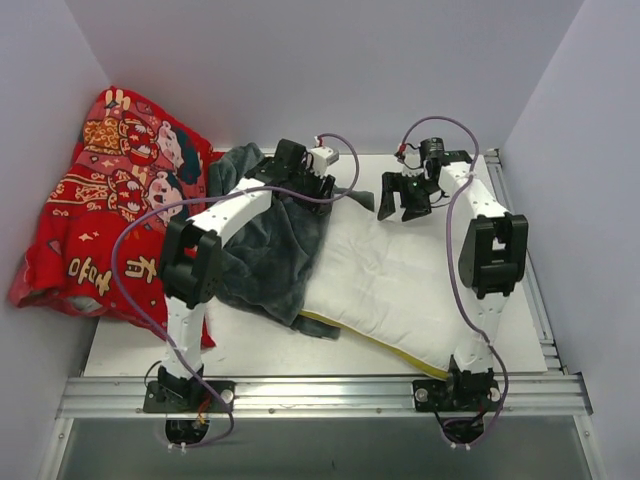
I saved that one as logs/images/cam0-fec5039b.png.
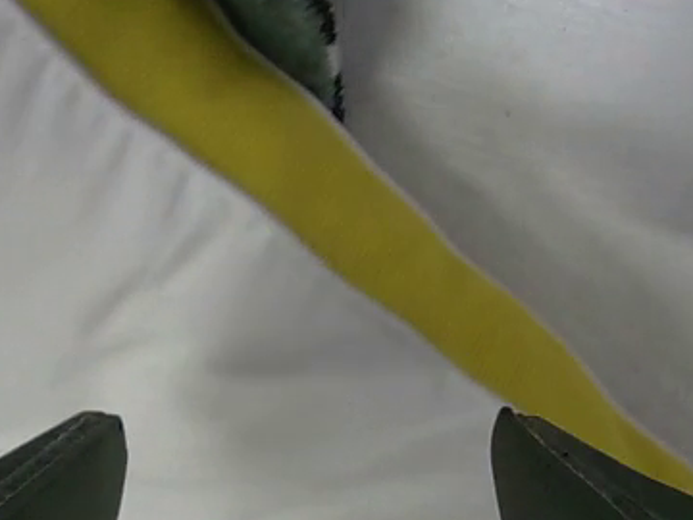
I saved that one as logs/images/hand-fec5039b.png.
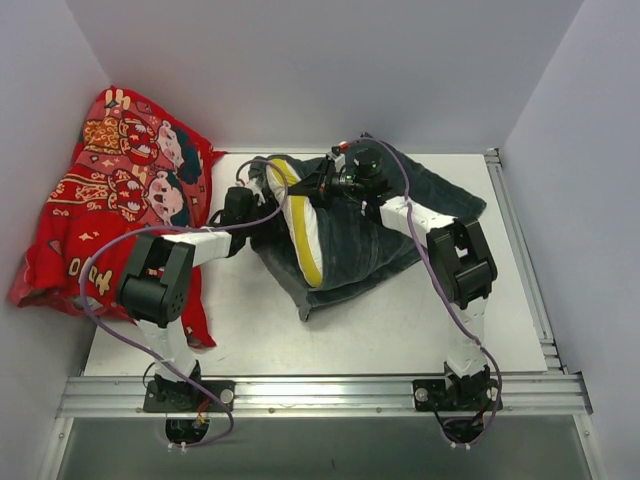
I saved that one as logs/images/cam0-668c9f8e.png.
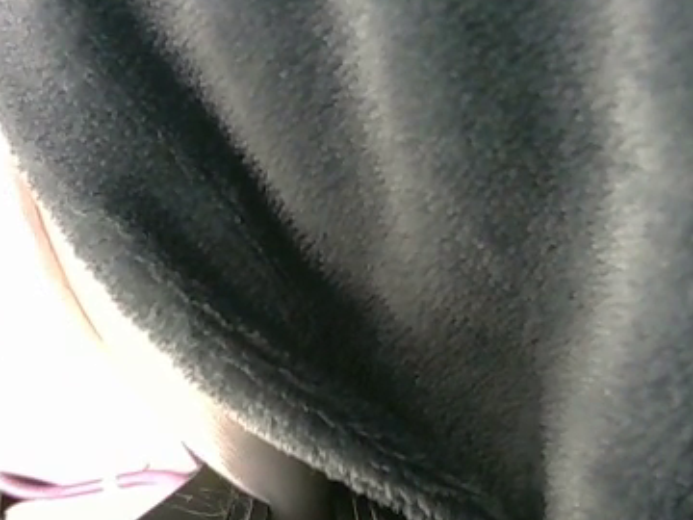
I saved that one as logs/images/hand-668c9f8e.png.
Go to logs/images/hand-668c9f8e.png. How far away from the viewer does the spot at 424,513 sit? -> approx. 89 mm
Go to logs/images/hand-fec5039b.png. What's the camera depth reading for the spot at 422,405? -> approx. 208 mm
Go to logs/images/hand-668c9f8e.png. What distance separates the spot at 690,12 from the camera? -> approx. 112 mm
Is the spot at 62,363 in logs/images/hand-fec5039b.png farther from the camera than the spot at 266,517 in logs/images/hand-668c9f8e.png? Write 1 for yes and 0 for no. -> 1
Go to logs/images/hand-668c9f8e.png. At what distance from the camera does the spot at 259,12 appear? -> approx. 127 mm
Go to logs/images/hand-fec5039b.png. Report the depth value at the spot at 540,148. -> approx. 193 mm
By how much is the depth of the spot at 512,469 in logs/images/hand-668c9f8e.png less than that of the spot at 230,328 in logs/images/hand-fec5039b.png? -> 72 mm
